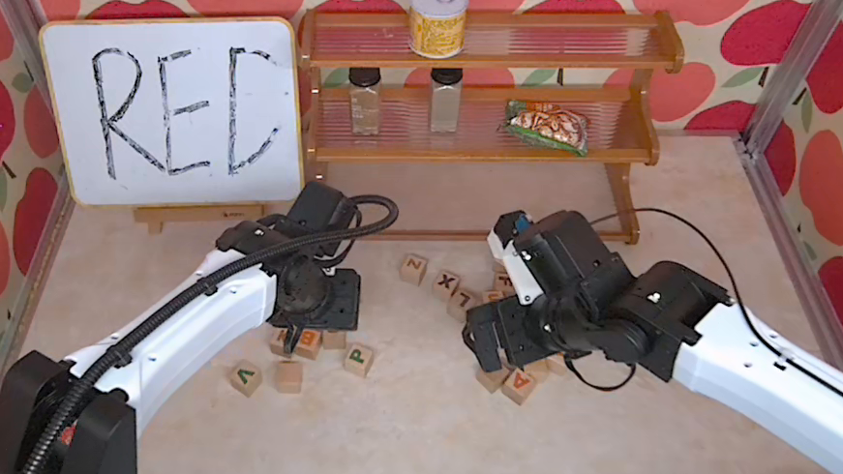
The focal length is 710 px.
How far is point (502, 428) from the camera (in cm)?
90.5
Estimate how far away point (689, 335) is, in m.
0.518
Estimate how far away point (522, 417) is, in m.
0.911
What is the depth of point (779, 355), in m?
0.496
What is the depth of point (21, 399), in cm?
45.7
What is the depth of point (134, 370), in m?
0.482
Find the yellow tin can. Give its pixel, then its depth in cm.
(438, 16), 88.1 cm
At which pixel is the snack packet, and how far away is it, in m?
(567, 127), 0.953 m
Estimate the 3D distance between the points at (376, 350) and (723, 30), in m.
0.738
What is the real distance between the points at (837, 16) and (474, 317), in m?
0.774
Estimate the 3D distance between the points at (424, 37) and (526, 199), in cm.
37.2
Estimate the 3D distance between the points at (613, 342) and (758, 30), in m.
0.775
